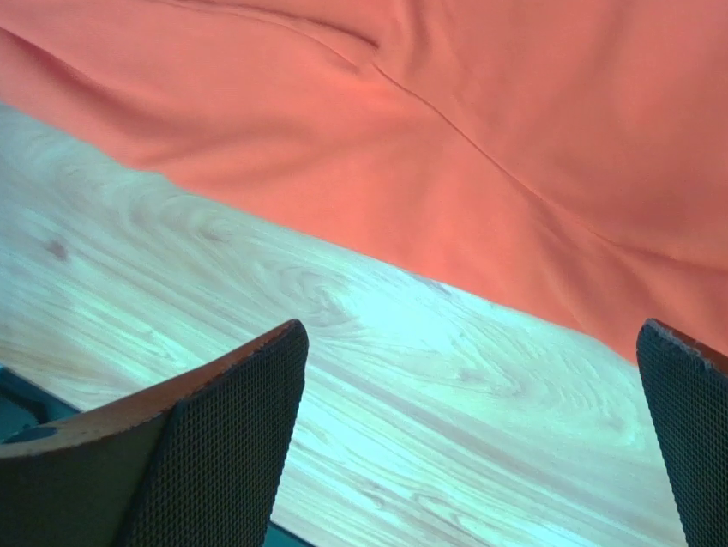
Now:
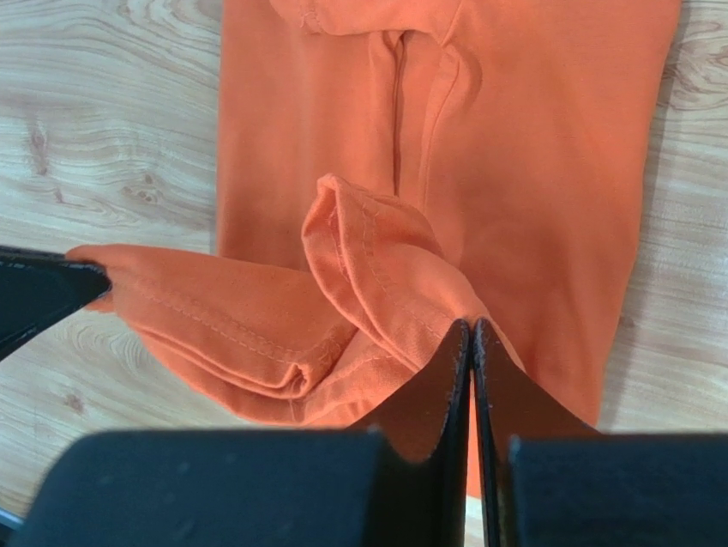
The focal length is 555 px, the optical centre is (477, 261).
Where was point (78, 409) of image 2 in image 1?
[61, 256]
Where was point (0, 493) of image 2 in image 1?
out of view
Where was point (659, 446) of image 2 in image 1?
on the gripper
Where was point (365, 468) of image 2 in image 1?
on the gripper
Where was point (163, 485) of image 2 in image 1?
on the gripper
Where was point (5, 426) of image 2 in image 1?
out of view
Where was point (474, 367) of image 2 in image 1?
on the gripper
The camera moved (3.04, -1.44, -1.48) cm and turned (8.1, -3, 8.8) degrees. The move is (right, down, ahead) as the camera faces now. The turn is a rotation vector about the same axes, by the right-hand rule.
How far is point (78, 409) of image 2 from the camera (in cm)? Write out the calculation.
Same point in image 1: (61, 256)
Lens distortion: small
Without the rotation = (61, 256) rotated by (-8.1, 3, -8.8) degrees = (108, 394)
Parallax in x = 108 - 78 = 30 px
Pixels from centre = 108 - 477 = -369 px
Depth = (focal length · move right - pixels from centre · move ahead) / parallax = (555 · 3.04 - (-369) · (-1.48)) / 30 = (1687.2 - 546.12) / 30 = 1141.08 / 30 = 38.0 cm
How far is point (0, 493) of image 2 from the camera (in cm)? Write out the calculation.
Same point in image 1: out of view, so can't triangulate
Depth by eye ≈ 42.5 cm
